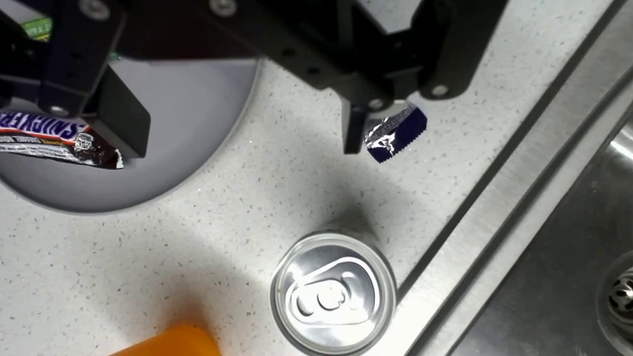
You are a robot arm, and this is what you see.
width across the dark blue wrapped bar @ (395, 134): 2.4 cm
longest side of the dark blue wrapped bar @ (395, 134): 4.5 cm
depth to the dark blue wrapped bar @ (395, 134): 24.8 cm
